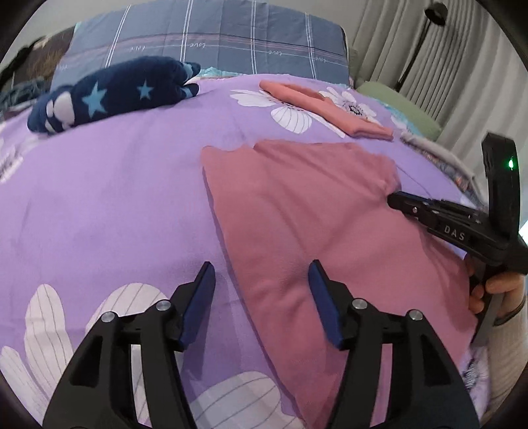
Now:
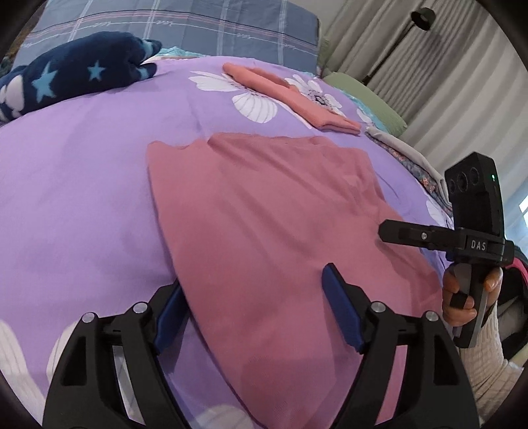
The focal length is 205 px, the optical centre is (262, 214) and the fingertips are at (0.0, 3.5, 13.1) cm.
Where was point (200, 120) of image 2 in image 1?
[244, 131]
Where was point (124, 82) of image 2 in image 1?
[171, 100]
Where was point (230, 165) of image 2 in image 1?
[273, 165]
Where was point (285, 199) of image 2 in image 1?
[321, 192]
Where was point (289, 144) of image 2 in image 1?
[325, 148]
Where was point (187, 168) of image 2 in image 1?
[237, 167]
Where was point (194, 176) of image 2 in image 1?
[243, 173]
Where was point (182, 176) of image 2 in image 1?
[233, 172]
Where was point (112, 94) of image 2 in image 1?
[162, 110]
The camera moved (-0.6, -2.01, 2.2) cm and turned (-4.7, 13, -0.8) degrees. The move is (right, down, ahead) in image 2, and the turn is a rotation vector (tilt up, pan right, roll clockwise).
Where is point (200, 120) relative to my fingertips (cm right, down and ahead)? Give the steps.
Match in image 1: (244, 131)
Lens distortion: too large to triangulate
Estimated depth ≈ 17.4 cm
Right of the camera ≈ -5.9 cm
Down from the camera ≈ -9.0 cm
From the fingertips = (right, down, depth) - fingertips = (-5.9, -9.0, 17.4) - (0.0, 3.5, 13.1) = (-5.9, -12.5, 4.3) cm
Would the fingertips close on that exact spot? no
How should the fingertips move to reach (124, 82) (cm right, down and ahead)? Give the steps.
Match in image 1: (171, 100)
Lens distortion: too large to triangulate
Estimated depth ≈ 16.6 cm
Right of the camera ≈ -16.9 cm
Down from the camera ≈ -16.2 cm
From the fingertips = (right, down, depth) - fingertips = (-16.9, -16.2, 16.6) - (0.0, 3.5, 13.1) = (-16.9, -19.7, 3.5) cm
Would the fingertips close on that exact spot? no
